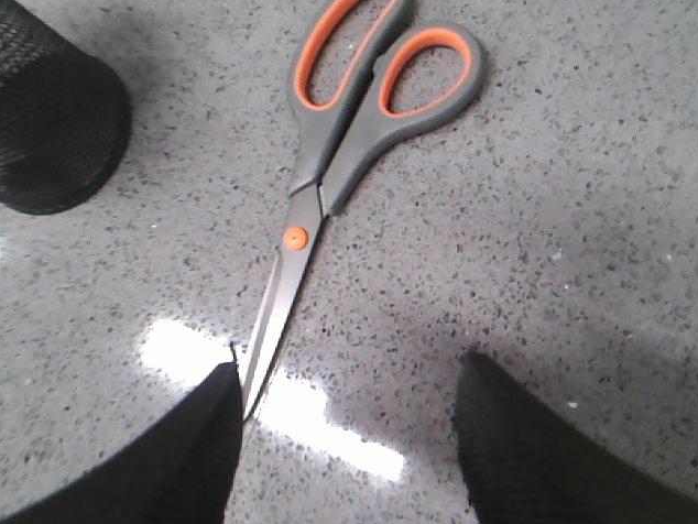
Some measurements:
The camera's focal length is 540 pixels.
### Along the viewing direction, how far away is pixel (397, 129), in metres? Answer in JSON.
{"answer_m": 0.216}

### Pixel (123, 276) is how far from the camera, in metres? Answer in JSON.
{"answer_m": 0.241}

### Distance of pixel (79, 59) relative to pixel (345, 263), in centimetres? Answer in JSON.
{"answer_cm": 14.5}

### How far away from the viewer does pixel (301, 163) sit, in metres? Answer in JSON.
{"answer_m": 0.224}

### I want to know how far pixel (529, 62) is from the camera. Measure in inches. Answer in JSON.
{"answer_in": 8.8}

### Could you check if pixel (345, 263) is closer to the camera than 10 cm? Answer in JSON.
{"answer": false}

